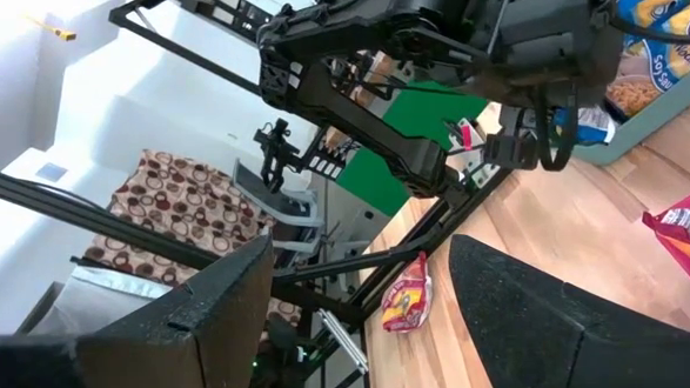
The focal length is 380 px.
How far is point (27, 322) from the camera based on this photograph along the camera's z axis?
9.085ft

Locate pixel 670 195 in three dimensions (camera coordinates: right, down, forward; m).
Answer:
(0.340, 0.002, 0.405)

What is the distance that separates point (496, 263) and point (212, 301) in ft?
0.199

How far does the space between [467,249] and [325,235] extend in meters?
2.993

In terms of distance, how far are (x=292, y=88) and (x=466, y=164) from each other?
38.7 cm

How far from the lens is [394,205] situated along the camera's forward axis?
2.021m

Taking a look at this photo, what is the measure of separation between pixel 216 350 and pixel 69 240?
4203 mm

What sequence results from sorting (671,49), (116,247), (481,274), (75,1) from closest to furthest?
(481,274) → (671,49) → (116,247) → (75,1)

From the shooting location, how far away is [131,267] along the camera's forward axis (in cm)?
251.2

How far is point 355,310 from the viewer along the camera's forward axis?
0.840 metres

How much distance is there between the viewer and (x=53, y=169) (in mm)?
3465

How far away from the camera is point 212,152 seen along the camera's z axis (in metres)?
3.648

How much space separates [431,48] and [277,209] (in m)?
2.328

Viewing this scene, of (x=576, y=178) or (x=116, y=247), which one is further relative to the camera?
(x=116, y=247)

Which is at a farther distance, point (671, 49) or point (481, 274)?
point (671, 49)

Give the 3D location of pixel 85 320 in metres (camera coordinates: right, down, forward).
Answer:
(-1.556, 0.757, 2.229)

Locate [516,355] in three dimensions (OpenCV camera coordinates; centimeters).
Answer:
(3.4, 3.2, 7.7)

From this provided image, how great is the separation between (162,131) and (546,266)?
12.129ft

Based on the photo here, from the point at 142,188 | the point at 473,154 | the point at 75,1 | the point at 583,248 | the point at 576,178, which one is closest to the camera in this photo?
the point at 583,248

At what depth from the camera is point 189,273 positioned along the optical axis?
2.719 metres

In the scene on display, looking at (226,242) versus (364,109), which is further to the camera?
(226,242)

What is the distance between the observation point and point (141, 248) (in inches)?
26.91

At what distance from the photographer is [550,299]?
7.0 centimetres
